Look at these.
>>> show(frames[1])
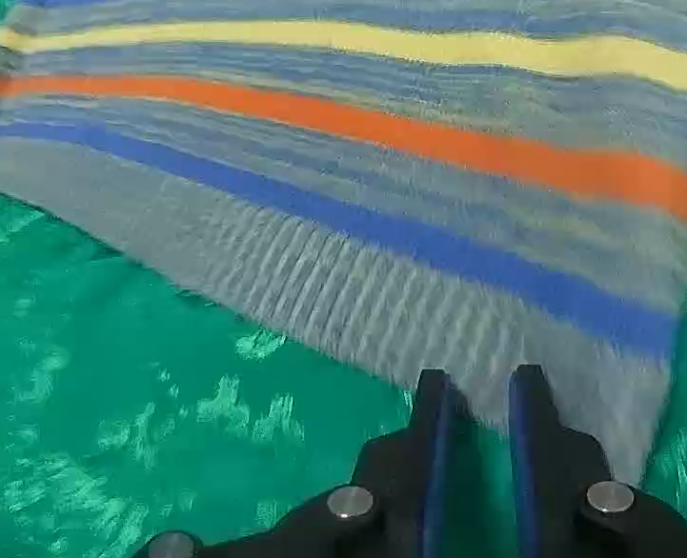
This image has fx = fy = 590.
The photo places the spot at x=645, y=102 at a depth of 108 mm.
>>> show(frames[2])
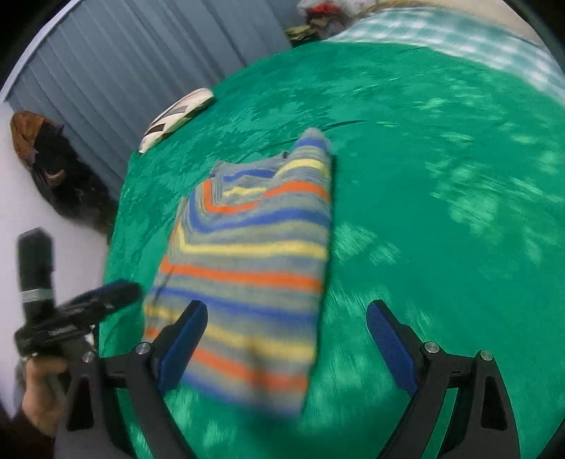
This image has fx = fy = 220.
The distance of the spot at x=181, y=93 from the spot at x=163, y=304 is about 1912 mm.
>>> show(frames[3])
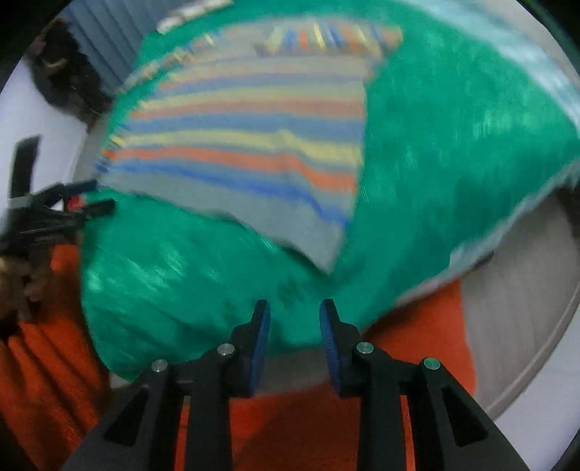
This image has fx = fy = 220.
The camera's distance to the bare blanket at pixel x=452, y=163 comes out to 139 mm.
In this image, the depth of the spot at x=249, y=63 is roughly 243 mm.
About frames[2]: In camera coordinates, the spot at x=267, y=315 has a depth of 158 mm.
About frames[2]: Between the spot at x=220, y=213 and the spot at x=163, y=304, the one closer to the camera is the spot at x=163, y=304.
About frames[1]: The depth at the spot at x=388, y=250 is 136 mm.
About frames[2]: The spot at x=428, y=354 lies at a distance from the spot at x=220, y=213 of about 248 mm.
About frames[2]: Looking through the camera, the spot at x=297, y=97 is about 397 mm away.
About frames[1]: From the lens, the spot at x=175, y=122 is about 188 mm away.
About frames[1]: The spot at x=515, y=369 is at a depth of 111 mm.
